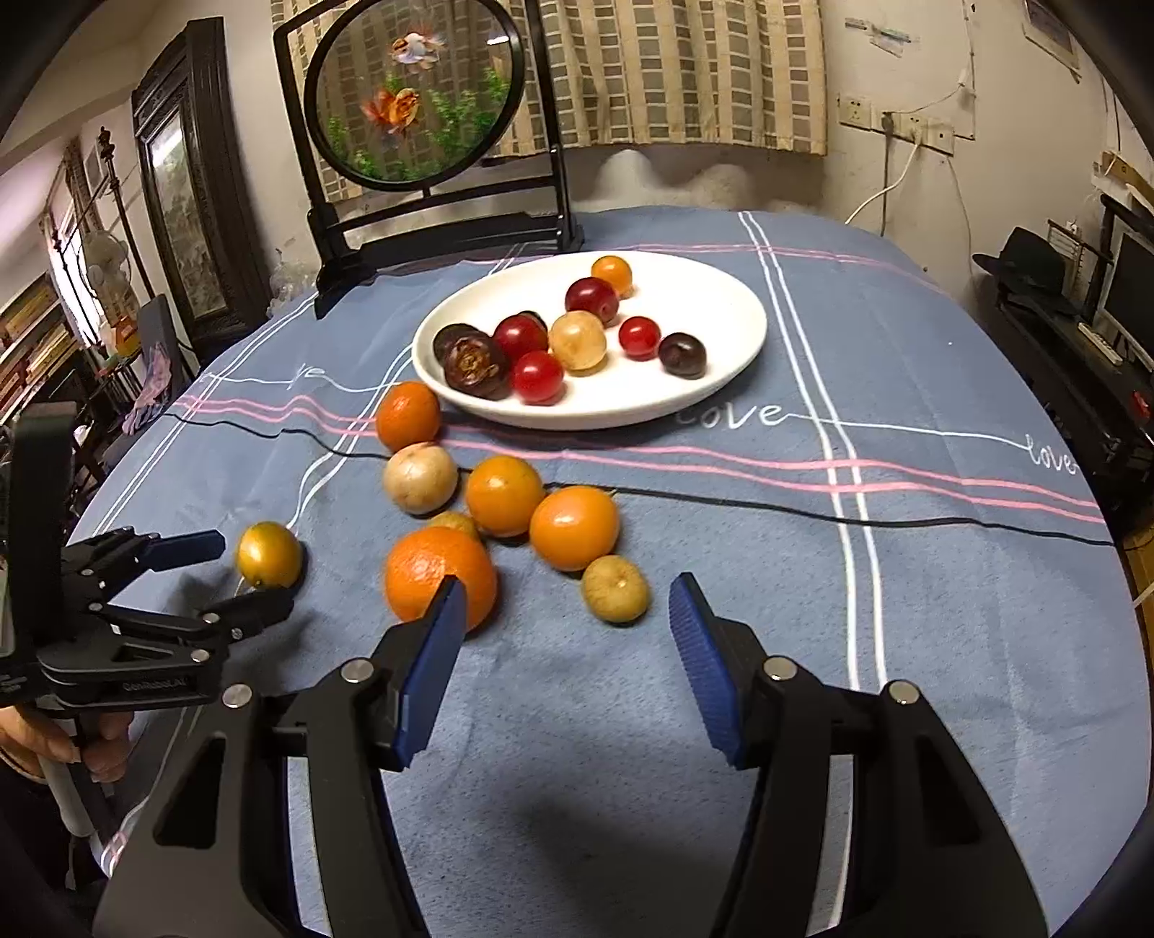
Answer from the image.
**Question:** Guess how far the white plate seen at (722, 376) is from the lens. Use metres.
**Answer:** 0.225 m

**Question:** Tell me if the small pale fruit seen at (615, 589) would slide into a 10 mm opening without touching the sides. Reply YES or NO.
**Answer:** NO

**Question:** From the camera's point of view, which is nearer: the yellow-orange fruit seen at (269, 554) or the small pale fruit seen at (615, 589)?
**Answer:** the small pale fruit

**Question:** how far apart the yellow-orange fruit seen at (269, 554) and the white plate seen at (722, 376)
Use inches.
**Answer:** 10.1 in

